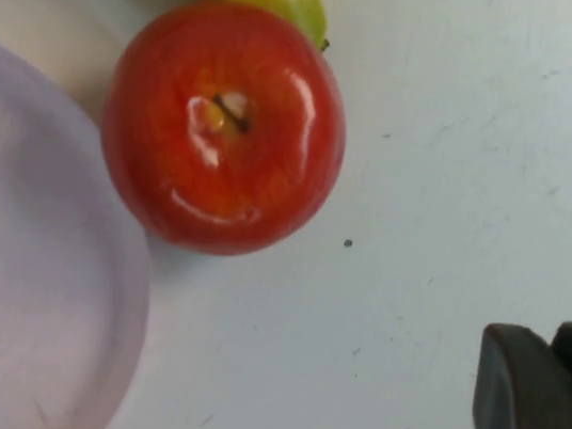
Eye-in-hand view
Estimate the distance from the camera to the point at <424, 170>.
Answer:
280 millimetres.
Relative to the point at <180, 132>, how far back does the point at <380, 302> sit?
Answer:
93 millimetres.
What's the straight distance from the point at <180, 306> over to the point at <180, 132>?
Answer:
98 millimetres.
